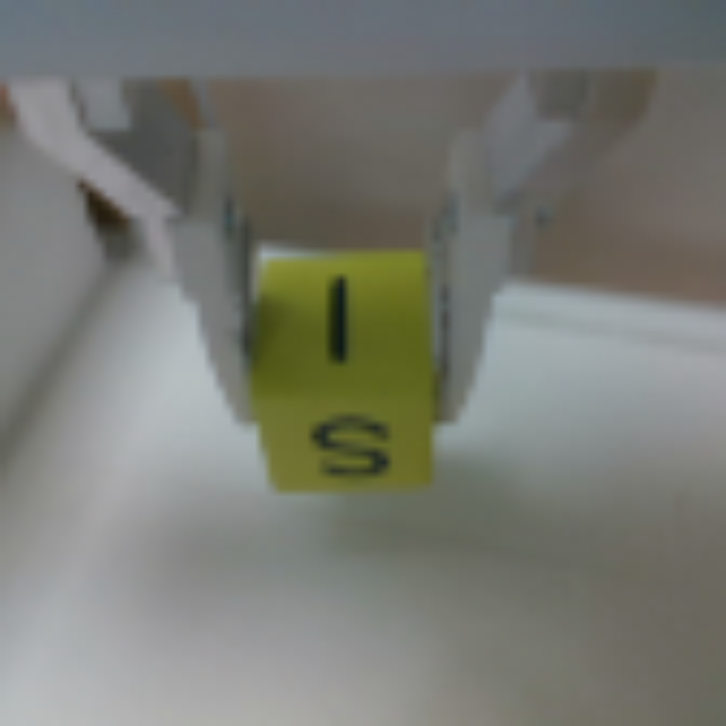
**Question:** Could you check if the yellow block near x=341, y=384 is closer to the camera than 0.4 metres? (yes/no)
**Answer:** yes

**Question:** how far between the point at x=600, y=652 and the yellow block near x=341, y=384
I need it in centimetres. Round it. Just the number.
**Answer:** 8

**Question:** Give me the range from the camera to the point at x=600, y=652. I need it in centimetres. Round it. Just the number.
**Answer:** 19

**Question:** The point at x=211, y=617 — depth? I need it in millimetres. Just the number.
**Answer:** 196

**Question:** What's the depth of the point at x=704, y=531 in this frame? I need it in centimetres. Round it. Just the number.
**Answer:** 20

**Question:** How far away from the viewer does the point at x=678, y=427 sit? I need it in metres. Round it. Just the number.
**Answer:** 0.22

